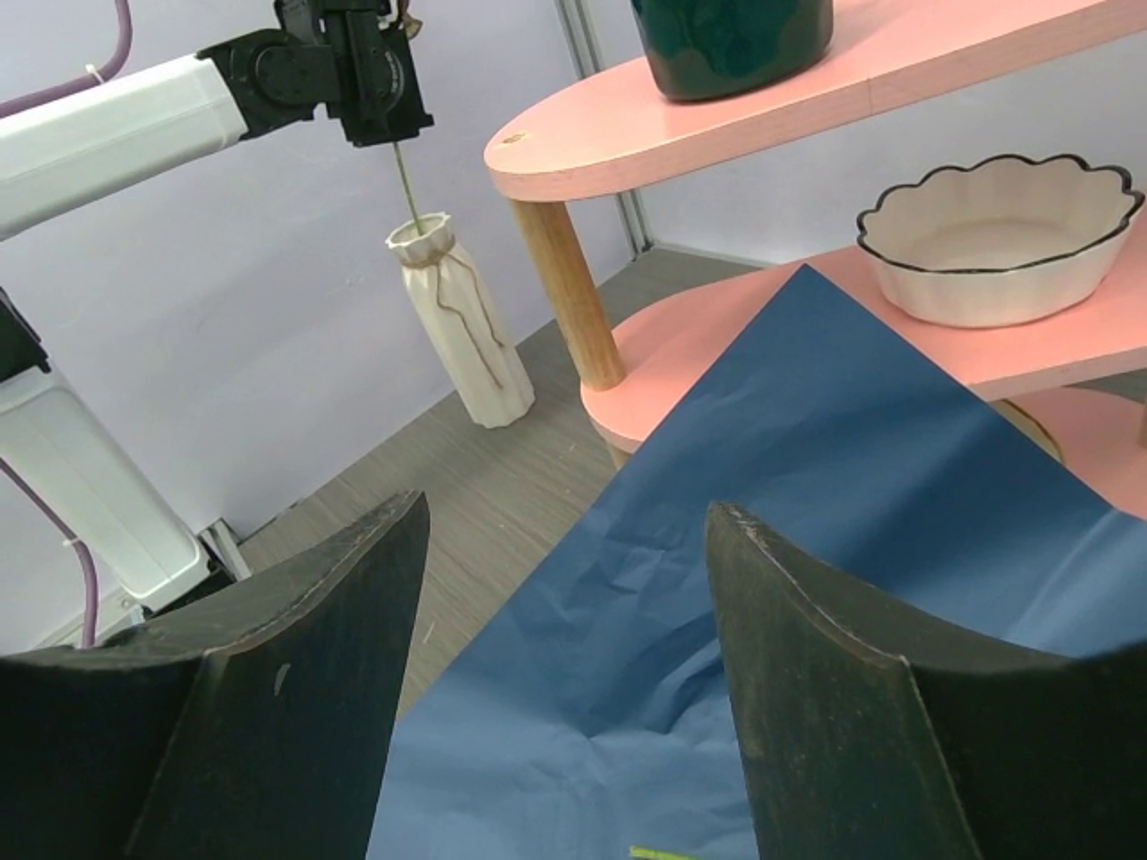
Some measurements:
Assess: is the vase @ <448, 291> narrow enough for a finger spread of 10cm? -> yes
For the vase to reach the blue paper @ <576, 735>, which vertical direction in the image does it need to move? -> down
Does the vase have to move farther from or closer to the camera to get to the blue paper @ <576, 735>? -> closer
